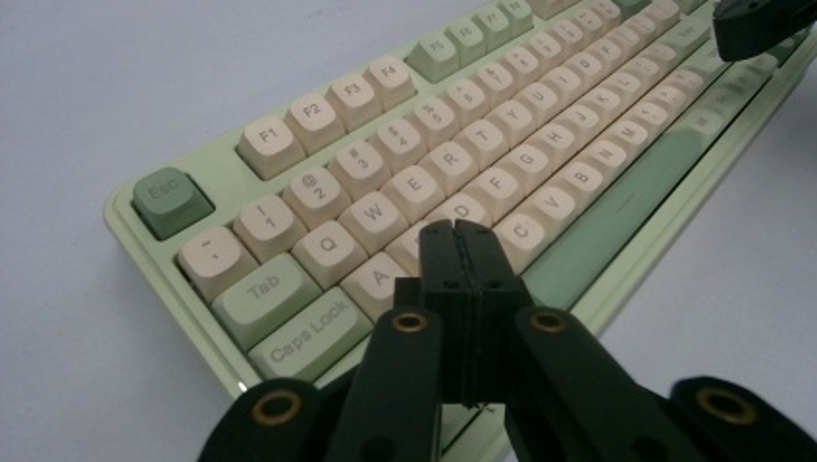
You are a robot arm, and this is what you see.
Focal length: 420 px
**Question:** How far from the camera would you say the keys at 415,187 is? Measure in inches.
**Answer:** Seen from the camera, the keys at 415,187 lies at a depth of 5.8 in.

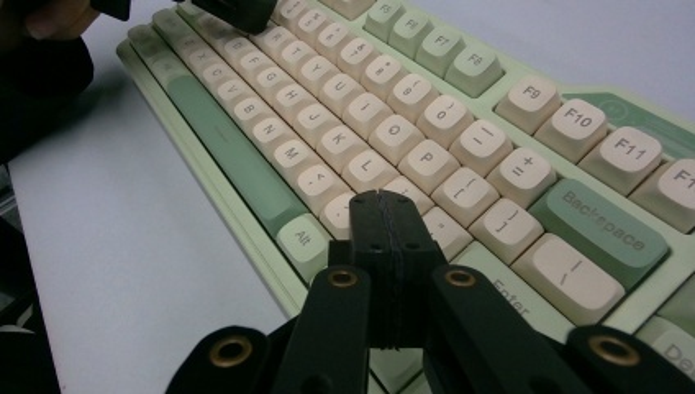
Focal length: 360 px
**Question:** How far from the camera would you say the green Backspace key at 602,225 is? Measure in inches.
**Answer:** Seen from the camera, the green Backspace key at 602,225 lies at a depth of 4.3 in.

